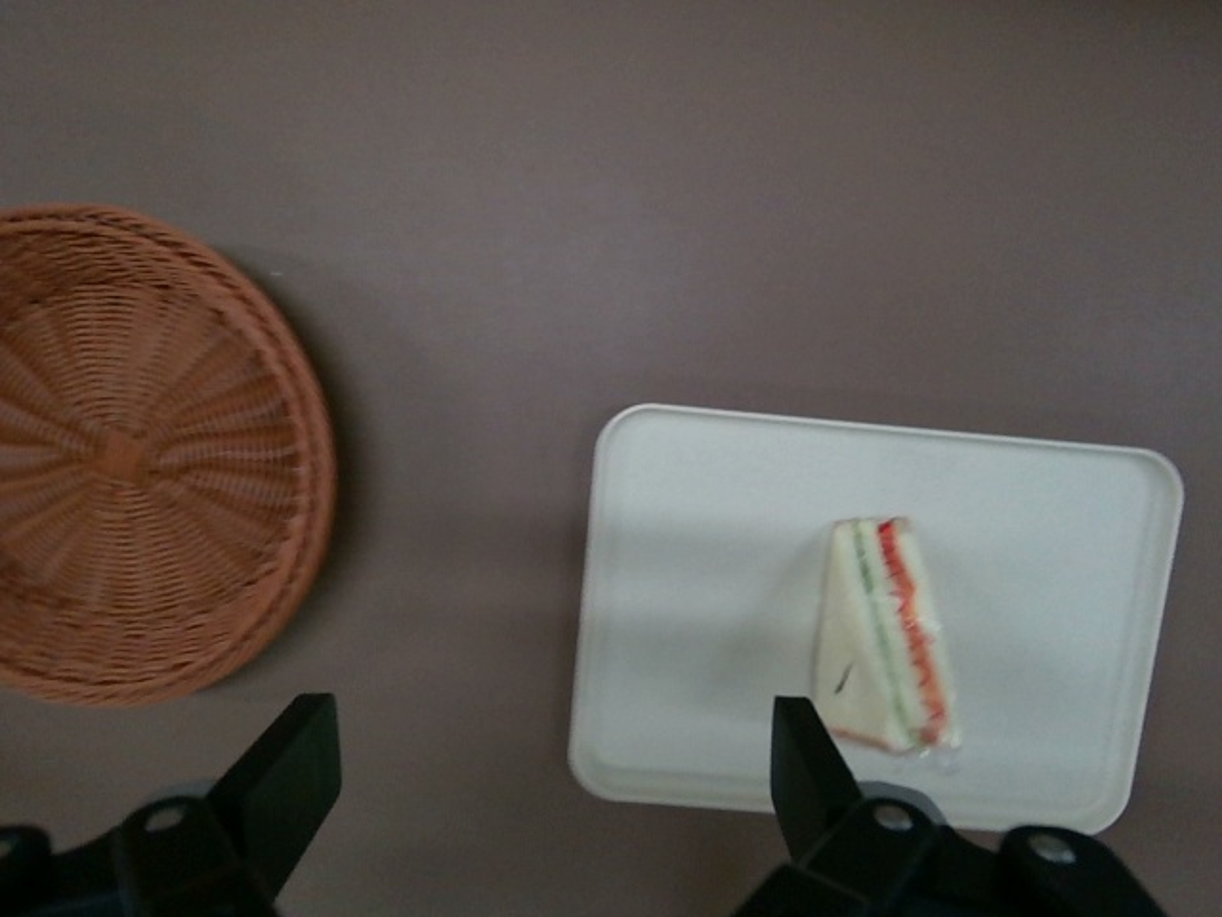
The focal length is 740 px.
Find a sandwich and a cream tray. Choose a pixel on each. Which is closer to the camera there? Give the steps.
Sandwich: pixel (890, 637), depth ≈ 43.1 cm
Cream tray: pixel (707, 574), depth ≈ 48.6 cm
Comparison: 43.1 < 48.6
Closer: sandwich
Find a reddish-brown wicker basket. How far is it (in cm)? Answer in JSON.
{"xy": [132, 449], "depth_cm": 46.7}
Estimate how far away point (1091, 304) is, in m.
0.466
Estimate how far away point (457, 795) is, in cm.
50.5
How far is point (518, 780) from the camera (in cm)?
50.3
